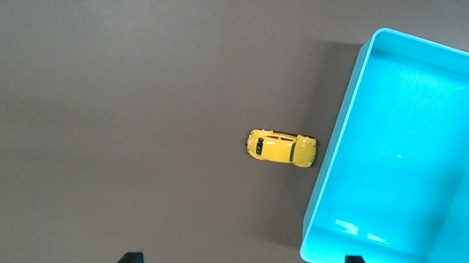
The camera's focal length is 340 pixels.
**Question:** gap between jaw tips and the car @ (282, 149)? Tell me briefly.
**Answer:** Something like 34.7 cm.

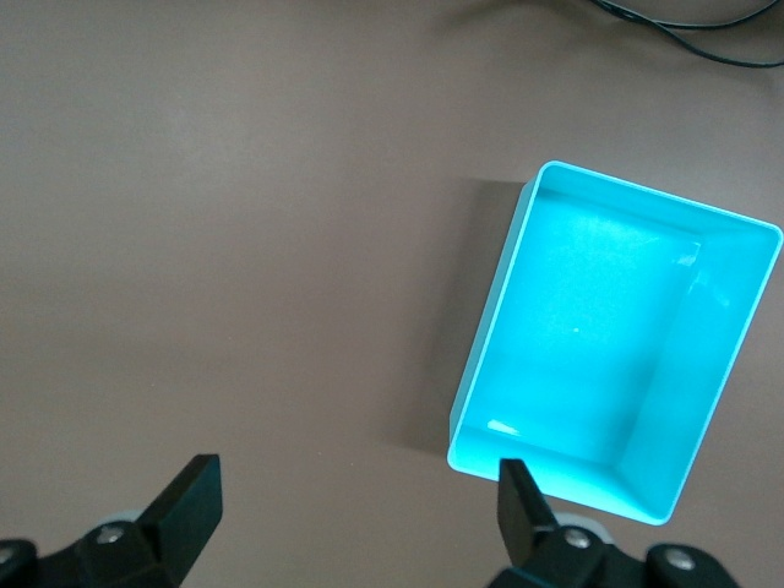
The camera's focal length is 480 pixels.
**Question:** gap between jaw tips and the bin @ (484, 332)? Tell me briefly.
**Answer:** Something like 35.0 cm.

